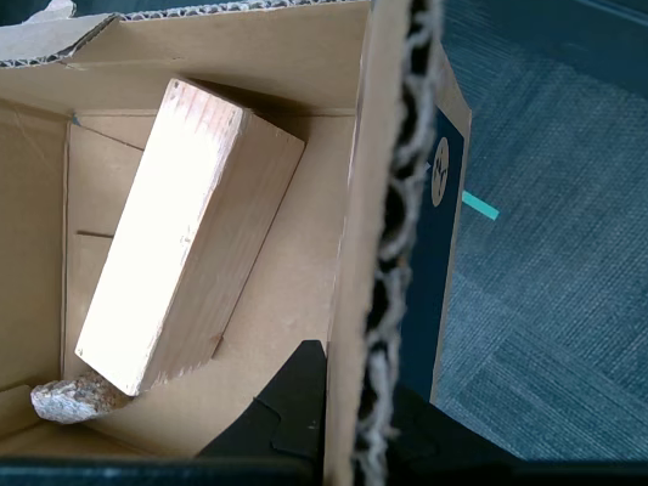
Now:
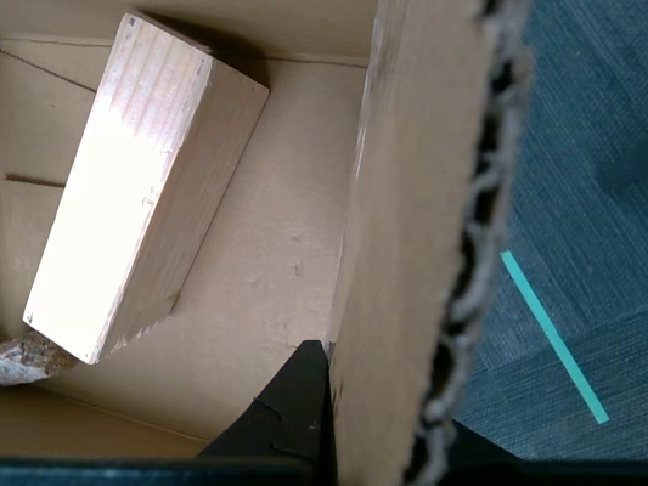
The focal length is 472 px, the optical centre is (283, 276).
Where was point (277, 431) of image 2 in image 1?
on the gripper
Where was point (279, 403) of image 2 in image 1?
on the gripper
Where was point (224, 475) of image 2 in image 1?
on the gripper
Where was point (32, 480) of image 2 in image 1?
on the gripper
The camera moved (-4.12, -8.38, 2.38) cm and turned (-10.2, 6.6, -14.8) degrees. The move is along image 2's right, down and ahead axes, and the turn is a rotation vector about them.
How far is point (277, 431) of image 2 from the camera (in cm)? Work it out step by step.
Same point in image 1: it moves with the camera, so can't triangulate
Depth: about 6.3 cm
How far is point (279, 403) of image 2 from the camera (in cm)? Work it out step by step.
Same point in image 1: it moves with the camera, so can't triangulate
Depth: about 7.1 cm
